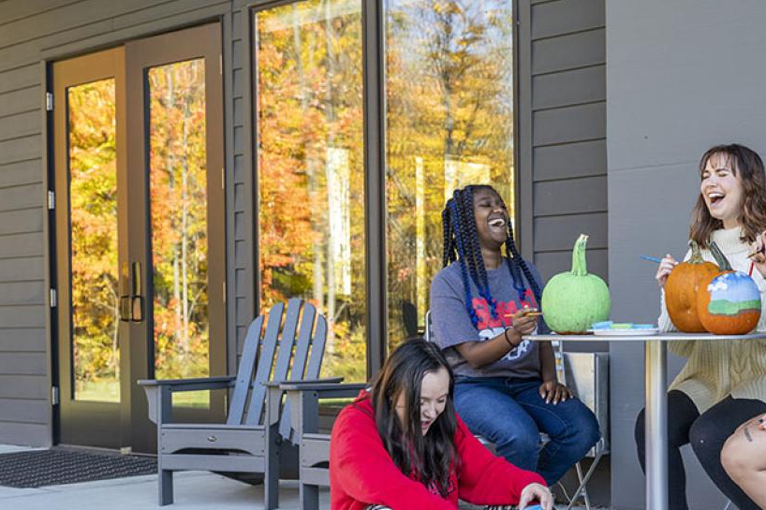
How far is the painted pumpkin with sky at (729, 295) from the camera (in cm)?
291.8
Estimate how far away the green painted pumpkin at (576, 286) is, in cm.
321.9
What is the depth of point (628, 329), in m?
3.08
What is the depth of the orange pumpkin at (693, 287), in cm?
306.2
